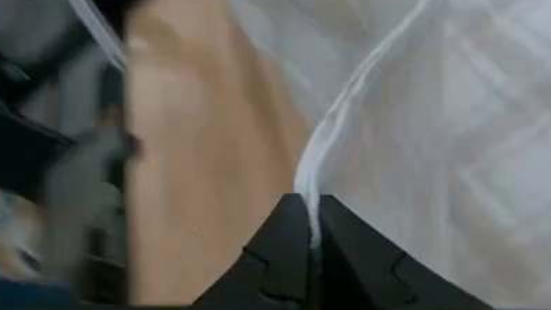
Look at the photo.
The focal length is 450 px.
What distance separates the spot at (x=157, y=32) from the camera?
I'd estimate 563 millimetres.
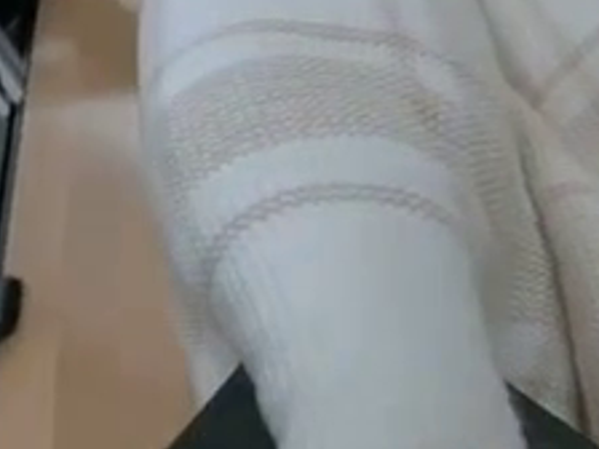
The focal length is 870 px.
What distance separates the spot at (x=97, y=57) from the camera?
I'd estimate 251 millimetres.
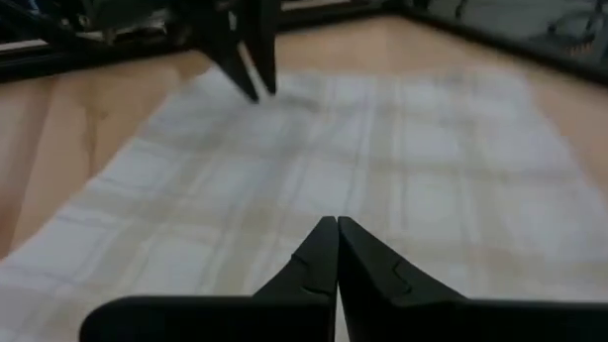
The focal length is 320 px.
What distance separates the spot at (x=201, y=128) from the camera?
I'd estimate 304 millimetres.
